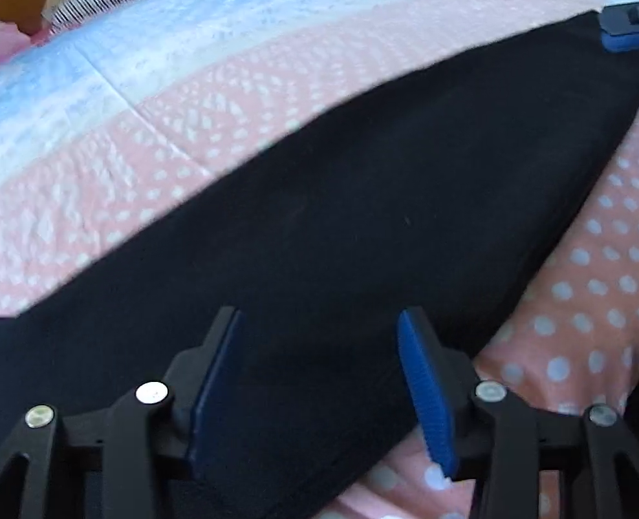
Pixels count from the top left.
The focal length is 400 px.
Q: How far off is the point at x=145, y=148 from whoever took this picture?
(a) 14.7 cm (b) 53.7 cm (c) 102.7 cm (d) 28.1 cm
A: d
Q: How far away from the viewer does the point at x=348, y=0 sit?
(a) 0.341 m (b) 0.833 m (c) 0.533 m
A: c
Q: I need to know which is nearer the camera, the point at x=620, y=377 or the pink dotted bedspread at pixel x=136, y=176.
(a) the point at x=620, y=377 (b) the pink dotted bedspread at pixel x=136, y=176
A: a
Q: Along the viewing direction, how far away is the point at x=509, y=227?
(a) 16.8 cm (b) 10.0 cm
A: a
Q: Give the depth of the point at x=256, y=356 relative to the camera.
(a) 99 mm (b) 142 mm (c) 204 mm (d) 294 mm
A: b
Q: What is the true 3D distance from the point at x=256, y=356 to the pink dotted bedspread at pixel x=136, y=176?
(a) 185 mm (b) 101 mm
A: a
